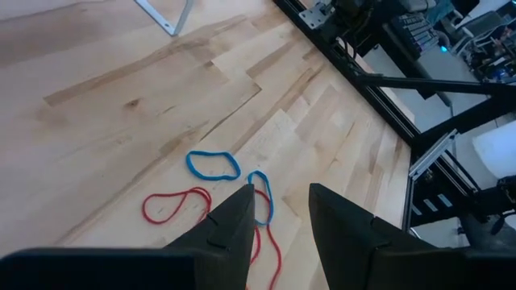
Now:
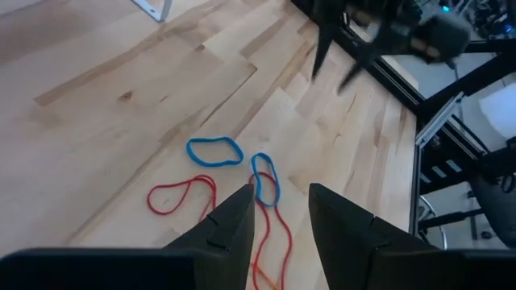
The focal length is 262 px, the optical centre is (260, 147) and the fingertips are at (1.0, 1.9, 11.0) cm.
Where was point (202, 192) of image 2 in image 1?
[197, 204]
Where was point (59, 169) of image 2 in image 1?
[59, 169]
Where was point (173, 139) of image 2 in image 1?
[174, 150]
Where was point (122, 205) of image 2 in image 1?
[117, 210]
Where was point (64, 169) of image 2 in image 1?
[64, 169]
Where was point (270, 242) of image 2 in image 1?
[259, 261]
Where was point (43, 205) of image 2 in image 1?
[39, 203]
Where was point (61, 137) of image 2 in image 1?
[65, 138]
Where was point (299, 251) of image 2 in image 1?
[286, 272]
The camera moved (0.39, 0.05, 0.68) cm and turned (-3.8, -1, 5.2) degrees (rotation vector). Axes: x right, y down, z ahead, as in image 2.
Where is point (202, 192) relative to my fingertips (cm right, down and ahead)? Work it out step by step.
Match in image 1: (197, 204)
Lens distortion: small
With the camera's turn undone = (197, 204) rotated by (3.8, 1, -5.2) degrees = (207, 191)
Shift in x = 207 − 202 = 5 px, too small to triangulate
Depth ≈ 28.8 cm
Right of the camera = (x − centre x) × depth ÷ focal length = (202 − 260) × 28.8 ÷ 262 = -6.4 cm
Down from the camera = (y − centre y) × depth ÷ focal length = (192 − 147) × 28.8 ÷ 262 = 4.9 cm
From the fingertips = (right, down, depth) − fingertips = (-6.4, 4.9, 28.8) − (1.0, 1.9, 11.0) = (-7.4, 3.0, 17.8) cm
Would closing now pinch that exact spot? no
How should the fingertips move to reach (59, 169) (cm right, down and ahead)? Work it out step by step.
Match in image 1: (59, 169)
Lens distortion: small
With the camera's turn undone = (59, 169) rotated by (3.8, 1, -5.2) degrees = (69, 169)
Shift in x = 69 − 59 = 10 px
Pixels from centre = 69 − 260 = -191 px
Depth = (focal length × move right − pixels from centre × move ahead) ÷ shift = (262 × 0.39 − (-191) × 0.68) ÷ 10 = (102.18 − (-129.88)) ÷ 10 = 232.06 ÷ 10 = 23.2 cm
Right of the camera ≈ -18.0 cm
Down from the camera ≈ 2.0 cm
From the fingertips = (right, down, depth) − fingertips = (-18.0, 2.0, 23.2) − (1.0, 1.9, 11.0) = (-19.0, 0.1, 12.2) cm
Would closing now pinch that exact spot? no
